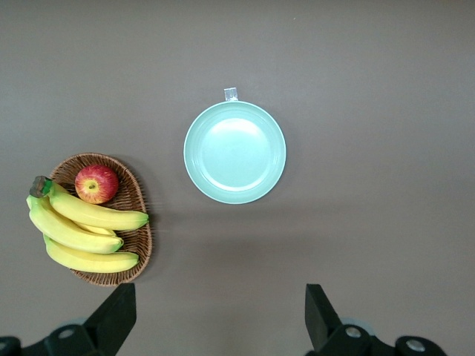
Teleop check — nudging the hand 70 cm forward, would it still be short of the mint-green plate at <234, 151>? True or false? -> False
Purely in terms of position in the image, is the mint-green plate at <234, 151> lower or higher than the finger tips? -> Higher
